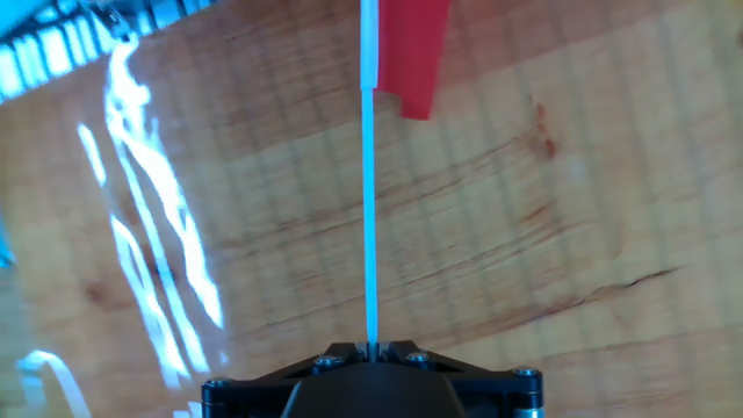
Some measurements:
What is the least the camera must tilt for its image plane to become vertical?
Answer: 72 degrees.
